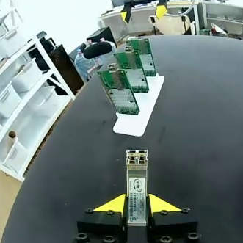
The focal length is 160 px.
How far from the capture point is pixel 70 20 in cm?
209.5

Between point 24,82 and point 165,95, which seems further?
point 24,82

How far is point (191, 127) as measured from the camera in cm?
31.6

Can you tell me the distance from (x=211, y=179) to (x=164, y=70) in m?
0.380

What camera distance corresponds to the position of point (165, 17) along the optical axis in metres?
1.459

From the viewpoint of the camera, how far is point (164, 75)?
1.550 ft

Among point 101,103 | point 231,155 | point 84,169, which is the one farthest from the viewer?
point 101,103

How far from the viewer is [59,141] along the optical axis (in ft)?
1.411

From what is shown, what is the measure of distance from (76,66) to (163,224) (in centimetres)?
231.9

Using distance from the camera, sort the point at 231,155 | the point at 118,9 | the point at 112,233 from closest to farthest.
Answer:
the point at 112,233 < the point at 231,155 < the point at 118,9

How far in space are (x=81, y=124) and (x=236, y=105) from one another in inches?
16.99

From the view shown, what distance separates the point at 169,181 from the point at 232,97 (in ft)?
0.912

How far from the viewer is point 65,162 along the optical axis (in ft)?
1.219

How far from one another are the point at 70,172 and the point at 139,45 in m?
0.363

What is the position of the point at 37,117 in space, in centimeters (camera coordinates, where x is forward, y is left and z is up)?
(174.6, 106.7, 7.0)

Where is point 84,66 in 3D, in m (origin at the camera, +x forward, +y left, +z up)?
(2.083, 0.545, 0.795)

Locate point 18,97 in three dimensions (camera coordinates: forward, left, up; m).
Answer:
(1.242, 0.994, 0.257)

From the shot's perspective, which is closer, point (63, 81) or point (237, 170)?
point (237, 170)

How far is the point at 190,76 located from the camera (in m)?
0.429

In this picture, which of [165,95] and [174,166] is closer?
[174,166]

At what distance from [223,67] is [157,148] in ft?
1.218

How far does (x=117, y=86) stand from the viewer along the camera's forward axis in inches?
11.81

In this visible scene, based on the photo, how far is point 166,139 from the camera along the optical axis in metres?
0.318
